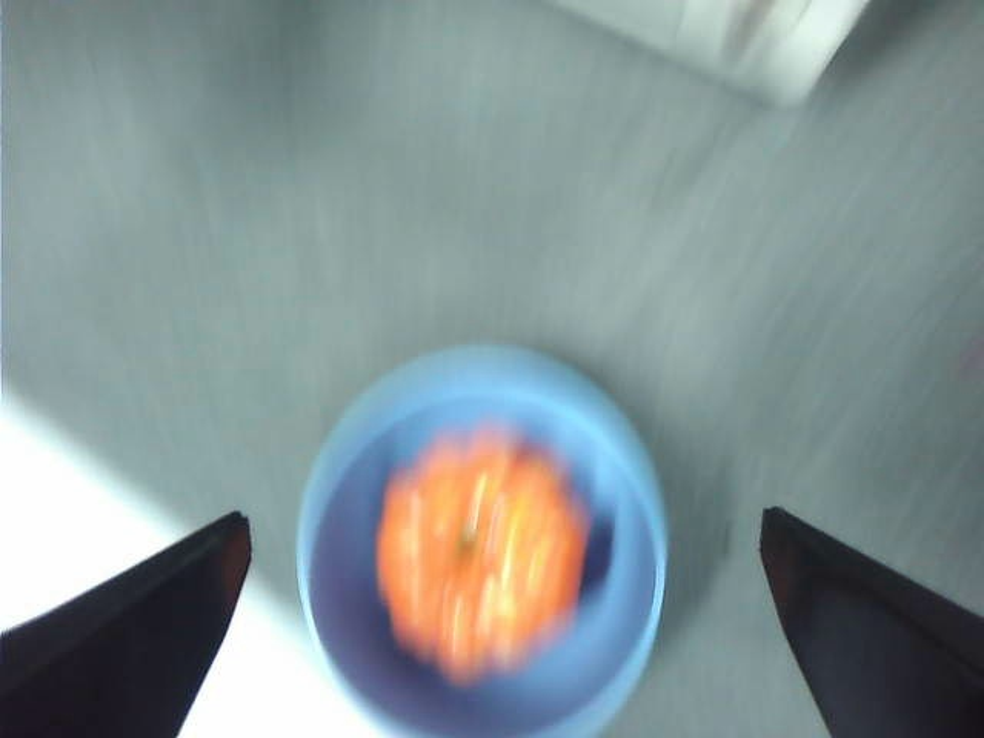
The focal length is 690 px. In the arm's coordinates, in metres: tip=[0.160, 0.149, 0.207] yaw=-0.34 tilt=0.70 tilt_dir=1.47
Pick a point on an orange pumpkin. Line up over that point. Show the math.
Orange pumpkin: at (483, 529)
Spot straight below the gripper: (574, 560)
Offset right in the picture ≈ -0.032 m
Offset up in the picture ≈ 0.010 m
Picture right, in the arm's axes = (cos(yaw), sin(yaw)) = (cos(-0.34), sin(-0.34)) = (0.943, -0.333)
Picture up, in the arm's axes = (-sin(yaw), cos(yaw)) = (0.333, 0.943)
Move = offset right × picture right + offset up × picture up = -0.032 × (0.943, -0.333) + 0.010 × (0.333, 0.943) = (-0.027, 0.020) m
Target = tip + move = (0.160, 0.149) + (-0.027, 0.020) = (0.133, 0.169) m
Distance to move = √((-0.027)² + 0.020²) = 0.034 m
Already lined up (within 0.02 m)? 0.034 ≥ 0.02, so no
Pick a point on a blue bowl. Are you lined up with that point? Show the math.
Blue bowl: at (575, 684)
Spot straight below the gripper: (574, 560)
Offset right in the picture ≈ -0.002 m
Offset up in the picture ≈ -0.044 m
Picture right, in the arm's axes = (cos(yaw), sin(yaw)) = (cos(-0.34), sin(-0.34)) = (0.943, -0.333)
Picture up, in the arm's axes = (-sin(yaw), cos(yaw)) = (0.333, 0.943)
Move = offset right × picture right + offset up × picture up = -0.002 × (0.943, -0.333) + (-0.044) × (0.333, 0.943) = (-0.017, -0.041) m
Target = tip + move = (0.160, 0.149) + (-0.017, -0.041) = (0.143, 0.108) m
Distance to move = √((-0.017)² + (-0.041)²) = 0.044 m
Lined up (within 0.02 m)? 0.044 ≥ 0.02, so no
